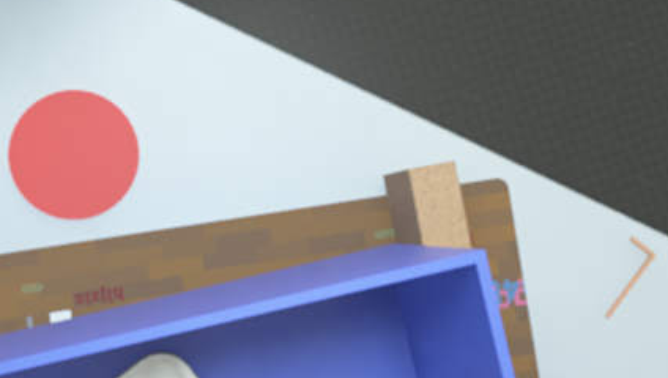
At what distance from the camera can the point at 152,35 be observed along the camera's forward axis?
2.487 ft

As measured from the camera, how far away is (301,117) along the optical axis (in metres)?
0.772

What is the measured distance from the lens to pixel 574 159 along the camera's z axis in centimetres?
171.5

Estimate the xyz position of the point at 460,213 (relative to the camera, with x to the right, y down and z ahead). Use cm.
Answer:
(7.7, 1.5, 70.1)

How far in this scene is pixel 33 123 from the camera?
2.427 ft

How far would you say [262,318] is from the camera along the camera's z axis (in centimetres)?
75.8

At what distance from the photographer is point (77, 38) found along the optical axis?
75.0 centimetres

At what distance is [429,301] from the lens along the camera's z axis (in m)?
0.680

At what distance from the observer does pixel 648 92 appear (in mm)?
1736

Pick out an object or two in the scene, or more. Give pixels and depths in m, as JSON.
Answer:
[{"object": "coaster", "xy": [73, 155], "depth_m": 0.743}, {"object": "box", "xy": [427, 207], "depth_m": 0.698}]
